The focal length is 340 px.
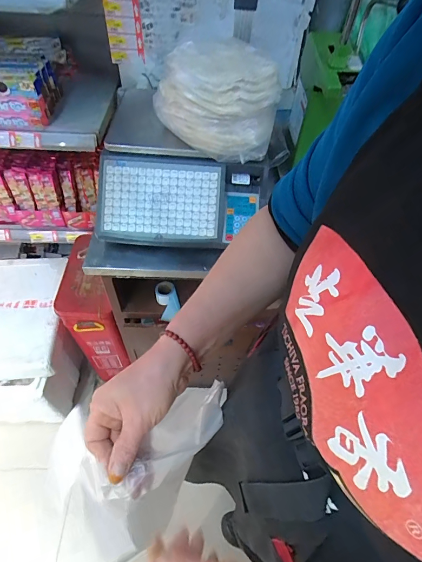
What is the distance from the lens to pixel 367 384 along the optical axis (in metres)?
0.190

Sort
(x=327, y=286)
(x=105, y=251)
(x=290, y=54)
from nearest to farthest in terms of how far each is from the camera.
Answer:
(x=327, y=286) → (x=105, y=251) → (x=290, y=54)

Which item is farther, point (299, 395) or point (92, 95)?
point (92, 95)

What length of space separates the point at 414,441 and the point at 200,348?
21.0 centimetres

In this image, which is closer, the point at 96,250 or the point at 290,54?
the point at 96,250

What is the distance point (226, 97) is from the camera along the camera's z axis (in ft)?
2.048

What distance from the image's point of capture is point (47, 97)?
957 mm

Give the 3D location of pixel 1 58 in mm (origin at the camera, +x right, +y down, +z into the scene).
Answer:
(-562, -597, 923)

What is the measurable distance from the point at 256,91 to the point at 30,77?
0.569 meters

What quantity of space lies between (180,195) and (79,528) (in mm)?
995

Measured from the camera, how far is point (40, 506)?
1.202 m

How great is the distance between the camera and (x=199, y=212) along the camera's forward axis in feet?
2.330

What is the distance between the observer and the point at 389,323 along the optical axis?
185 mm

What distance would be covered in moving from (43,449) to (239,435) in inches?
40.73

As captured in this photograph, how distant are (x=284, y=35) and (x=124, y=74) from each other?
492 millimetres

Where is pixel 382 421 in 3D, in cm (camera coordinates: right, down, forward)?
(8.9, 7.3, 17.8)

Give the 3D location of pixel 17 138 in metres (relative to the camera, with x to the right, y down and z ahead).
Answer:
(-0.489, -0.361, 0.868)

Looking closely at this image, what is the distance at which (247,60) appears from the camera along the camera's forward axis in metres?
0.654

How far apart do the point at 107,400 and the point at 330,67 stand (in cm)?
78.0

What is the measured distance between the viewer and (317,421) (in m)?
0.209

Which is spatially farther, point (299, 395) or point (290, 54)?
point (290, 54)

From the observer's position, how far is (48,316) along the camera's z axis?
3.445ft

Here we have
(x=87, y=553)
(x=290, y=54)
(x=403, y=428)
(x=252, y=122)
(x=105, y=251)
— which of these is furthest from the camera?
(x=290, y=54)
